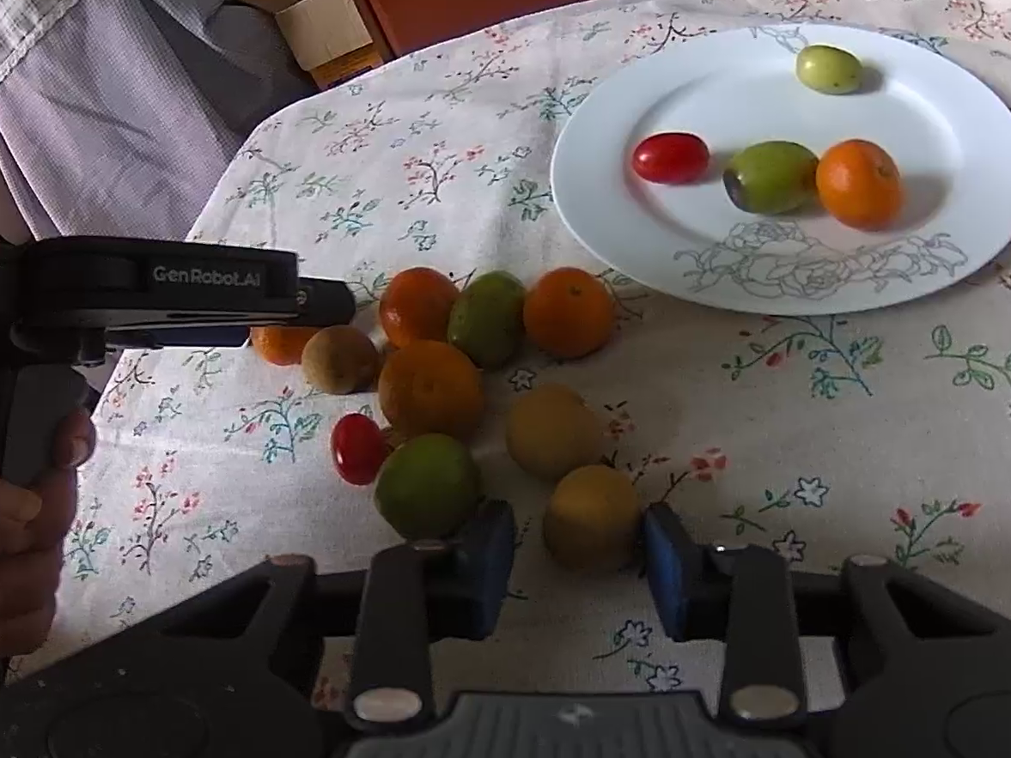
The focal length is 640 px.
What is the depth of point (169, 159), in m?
0.513
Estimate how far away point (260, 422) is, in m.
0.242
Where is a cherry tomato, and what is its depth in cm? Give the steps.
Pixel: (670, 158)
Opposite edges: (630, 158), (711, 158)
Span in the image = 711 - 630 = 81 px
Real span ≈ 3.2 cm
Distance from the camera = focal length · real span / span in the image = 640 · 3.2 / 81 = 25.3 cm
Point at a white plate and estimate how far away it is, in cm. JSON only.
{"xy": [988, 237], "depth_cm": 18.1}
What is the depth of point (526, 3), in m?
0.380
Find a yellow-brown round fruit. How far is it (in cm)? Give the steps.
Pixel: (590, 516)
Opposite edges: (579, 571), (607, 466)
Span in the image = √((607 - 579)² + (571 - 466)²) = 109 px
Real span ≈ 2.5 cm
Distance from the camera = focal length · real span / span in the image = 640 · 2.5 / 109 = 14.7 cm
